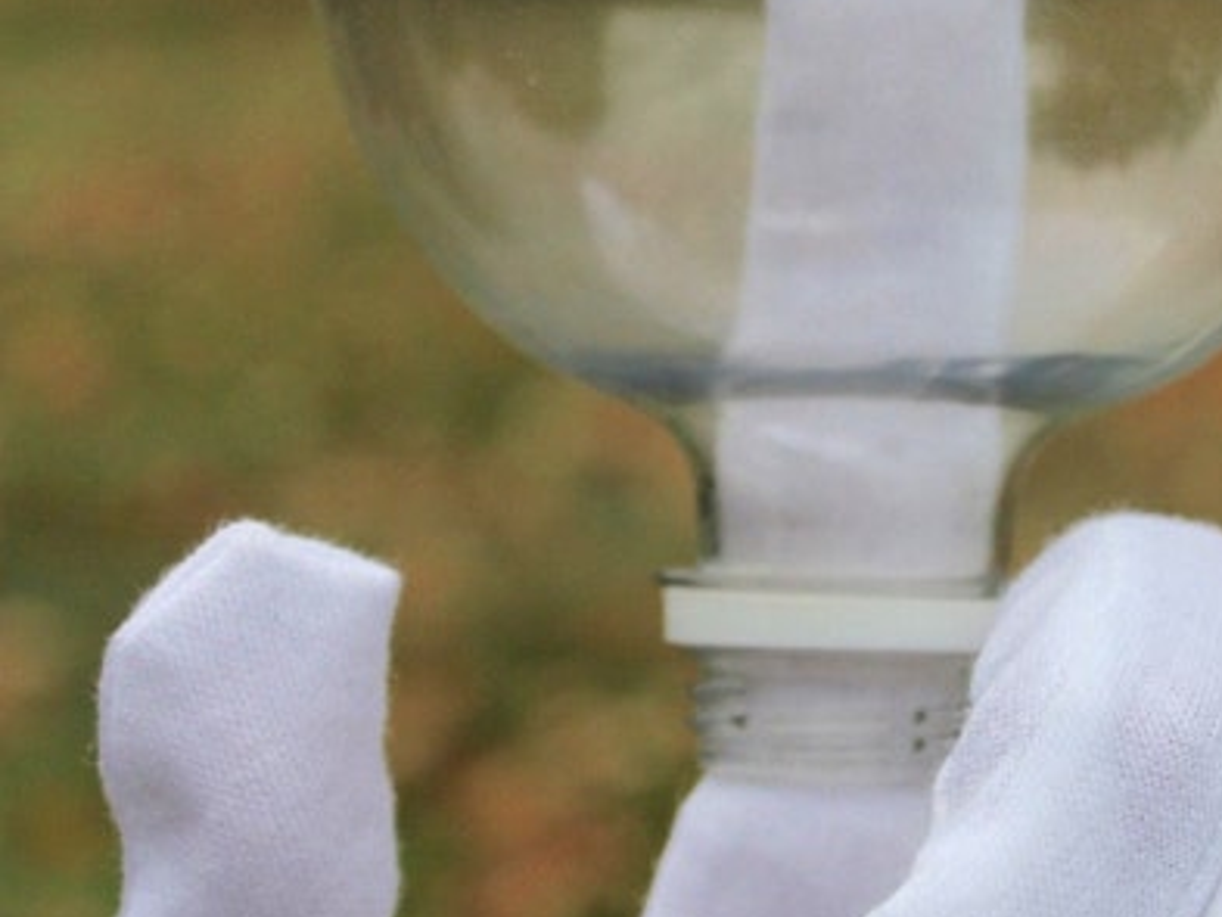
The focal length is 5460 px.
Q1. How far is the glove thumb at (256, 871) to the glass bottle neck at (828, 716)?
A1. About 58 mm

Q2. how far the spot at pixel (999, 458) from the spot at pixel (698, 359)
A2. About 29 mm

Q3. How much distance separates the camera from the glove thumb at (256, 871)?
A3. About 449 mm

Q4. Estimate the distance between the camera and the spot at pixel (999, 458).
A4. About 493 mm

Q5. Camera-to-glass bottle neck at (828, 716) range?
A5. About 482 mm

